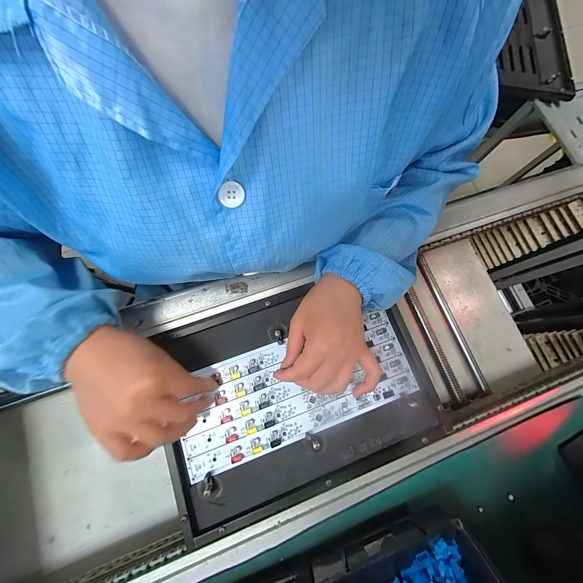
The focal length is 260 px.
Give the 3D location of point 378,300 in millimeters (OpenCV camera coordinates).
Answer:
(108, 11, 322)

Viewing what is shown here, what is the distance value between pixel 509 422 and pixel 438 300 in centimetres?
19.5

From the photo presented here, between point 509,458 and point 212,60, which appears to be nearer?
point 212,60

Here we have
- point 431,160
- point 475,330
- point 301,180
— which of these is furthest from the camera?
point 475,330

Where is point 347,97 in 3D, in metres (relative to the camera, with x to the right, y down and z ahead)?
(0.037, -0.129, 0.172)

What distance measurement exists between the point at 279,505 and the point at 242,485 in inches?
1.91

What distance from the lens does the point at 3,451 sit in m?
0.394

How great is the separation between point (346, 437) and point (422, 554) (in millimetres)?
117

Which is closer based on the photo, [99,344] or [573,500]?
[99,344]

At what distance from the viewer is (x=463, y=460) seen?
1.040ft

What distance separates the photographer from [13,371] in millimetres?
233

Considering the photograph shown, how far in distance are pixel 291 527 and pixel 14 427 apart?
0.463 metres

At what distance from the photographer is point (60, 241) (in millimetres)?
231

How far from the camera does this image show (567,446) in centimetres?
33.3

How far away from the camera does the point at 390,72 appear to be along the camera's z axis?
0.529 feet

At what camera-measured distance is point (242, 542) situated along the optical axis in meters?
0.283

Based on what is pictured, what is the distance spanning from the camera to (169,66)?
0.493ft

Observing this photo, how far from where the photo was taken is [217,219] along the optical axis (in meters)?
0.211

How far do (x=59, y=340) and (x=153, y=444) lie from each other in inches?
4.97

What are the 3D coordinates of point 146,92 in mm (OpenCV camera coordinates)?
(-78, -108, 139)

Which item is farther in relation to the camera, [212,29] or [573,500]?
[573,500]

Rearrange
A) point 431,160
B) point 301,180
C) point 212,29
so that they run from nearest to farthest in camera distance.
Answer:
point 212,29, point 301,180, point 431,160

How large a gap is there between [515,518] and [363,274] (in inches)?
13.34
